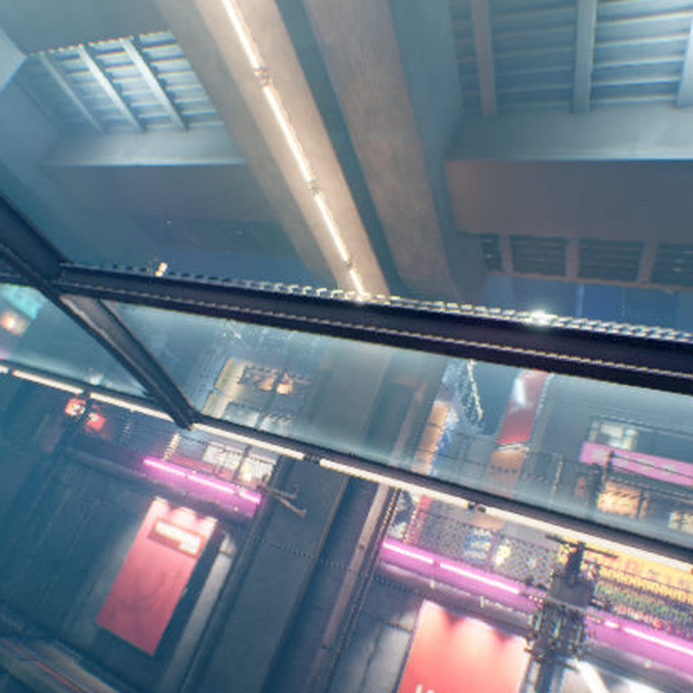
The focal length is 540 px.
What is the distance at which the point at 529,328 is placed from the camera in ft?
12.6

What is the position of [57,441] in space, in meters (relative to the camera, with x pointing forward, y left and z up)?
(18.40, 10.38, -3.44)

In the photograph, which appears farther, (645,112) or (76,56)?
(76,56)

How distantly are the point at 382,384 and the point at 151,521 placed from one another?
9212 mm

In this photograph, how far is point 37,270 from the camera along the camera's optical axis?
5.85 m

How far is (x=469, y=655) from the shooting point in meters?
12.3

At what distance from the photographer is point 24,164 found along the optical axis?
17.9 m

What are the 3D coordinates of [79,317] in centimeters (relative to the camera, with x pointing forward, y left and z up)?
(633, 319, 32)

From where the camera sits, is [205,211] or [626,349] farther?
[205,211]

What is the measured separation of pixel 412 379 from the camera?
15050mm

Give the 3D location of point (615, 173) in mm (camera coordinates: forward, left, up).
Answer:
(10926, -5011, 3141)

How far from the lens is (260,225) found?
65.0ft

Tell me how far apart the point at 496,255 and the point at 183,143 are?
9651 mm

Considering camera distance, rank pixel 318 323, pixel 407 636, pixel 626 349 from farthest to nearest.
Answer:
pixel 407 636 > pixel 318 323 > pixel 626 349

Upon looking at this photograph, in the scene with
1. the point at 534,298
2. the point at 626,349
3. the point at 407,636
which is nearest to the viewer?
the point at 626,349

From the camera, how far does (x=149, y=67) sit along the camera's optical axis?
14922mm

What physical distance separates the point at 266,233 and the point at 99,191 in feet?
18.7

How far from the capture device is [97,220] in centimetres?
2052

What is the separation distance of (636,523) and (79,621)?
22.6 m

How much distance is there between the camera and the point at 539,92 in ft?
38.8

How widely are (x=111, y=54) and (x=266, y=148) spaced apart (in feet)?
20.5

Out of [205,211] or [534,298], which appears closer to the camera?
[205,211]

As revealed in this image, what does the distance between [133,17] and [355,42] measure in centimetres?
541
